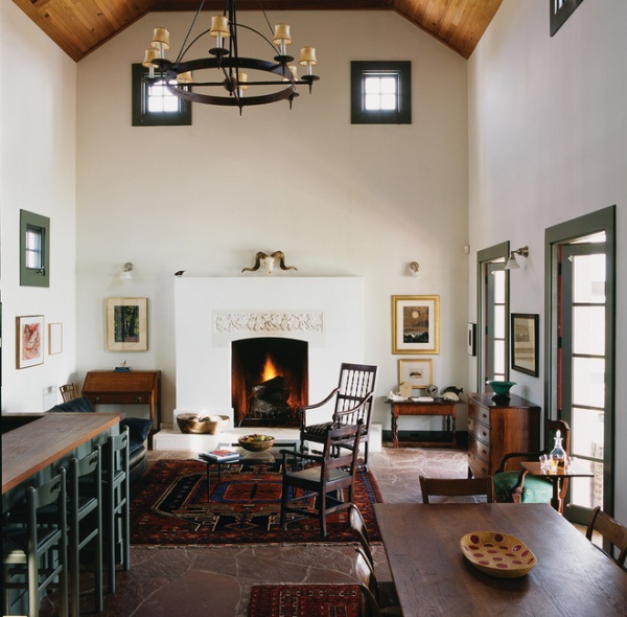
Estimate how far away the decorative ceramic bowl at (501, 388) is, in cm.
643.4
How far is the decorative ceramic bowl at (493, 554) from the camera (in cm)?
298.0
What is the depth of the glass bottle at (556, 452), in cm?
496.9
